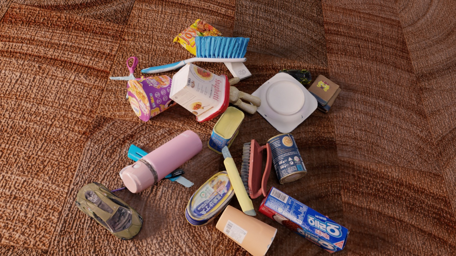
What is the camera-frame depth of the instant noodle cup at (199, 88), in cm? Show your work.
Opposite edges: (169, 92), (229, 92)
Physical span across the view ≈ 15.2 cm
Apparent span = 229 - 169 = 60 px
Focal length ≈ 330 px
Distance from the camera = focal length · physical span / apparent span = 330 · 15.2 / 60 = 83.6 cm
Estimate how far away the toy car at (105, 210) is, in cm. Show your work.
Opposite edges: (79, 189), (137, 233)
Physical span across the view ≈ 15.8 cm
Apparent span = √((137 - 79)² + (233 - 189)²) = 73 px
Distance from the camera = focal length · physical span / apparent span = 330 · 15.8 / 73 = 71.4 cm
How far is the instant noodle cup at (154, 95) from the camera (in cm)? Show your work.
Opposite edges: (129, 102), (176, 102)
Physical span across the view ≈ 12.0 cm
Apparent span = 176 - 129 = 47 px
Distance from the camera = focal length · physical span / apparent span = 330 · 12.0 / 47 = 84.3 cm
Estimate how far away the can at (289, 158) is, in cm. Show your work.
Opposite edges: (278, 134), (294, 180)
Physical span across the view ≈ 12.6 cm
Apparent span = √((294 - 278)² + (180 - 134)²) = 49 px
Distance from the camera = focal length · physical span / apparent span = 330 · 12.6 / 49 = 84.9 cm
